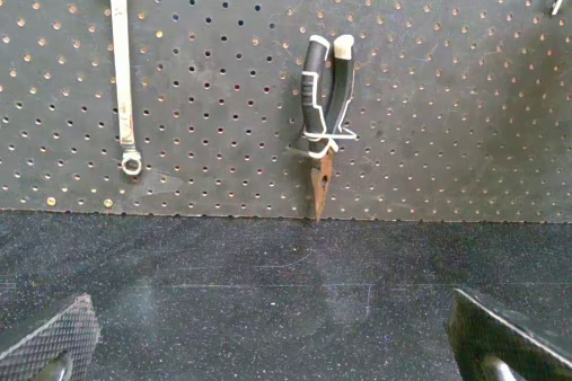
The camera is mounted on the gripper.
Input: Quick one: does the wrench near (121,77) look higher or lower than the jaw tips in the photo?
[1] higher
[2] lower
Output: [1]
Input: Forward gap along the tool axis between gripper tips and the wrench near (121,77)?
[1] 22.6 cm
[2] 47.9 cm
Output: [1]
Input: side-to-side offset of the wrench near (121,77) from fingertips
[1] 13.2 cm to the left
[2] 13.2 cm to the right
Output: [1]
